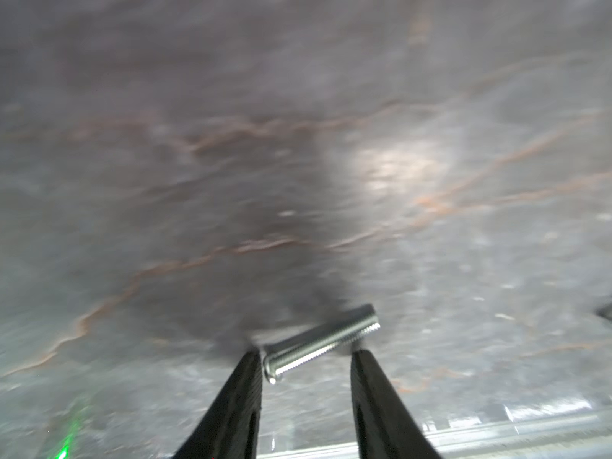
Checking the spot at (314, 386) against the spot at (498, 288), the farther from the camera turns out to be the spot at (314, 386).
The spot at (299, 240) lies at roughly 0.06 metres from the camera.
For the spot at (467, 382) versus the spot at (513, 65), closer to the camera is the spot at (513, 65).
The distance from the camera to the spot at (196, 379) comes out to 0.10 metres.
